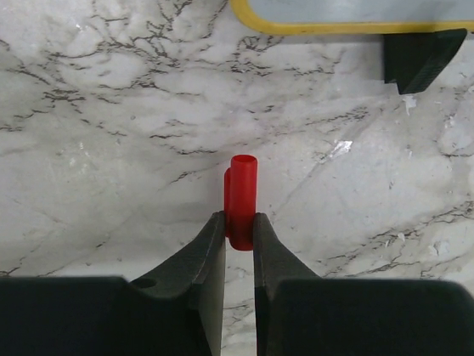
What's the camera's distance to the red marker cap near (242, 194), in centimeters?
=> 14 cm
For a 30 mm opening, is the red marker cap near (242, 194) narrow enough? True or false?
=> true
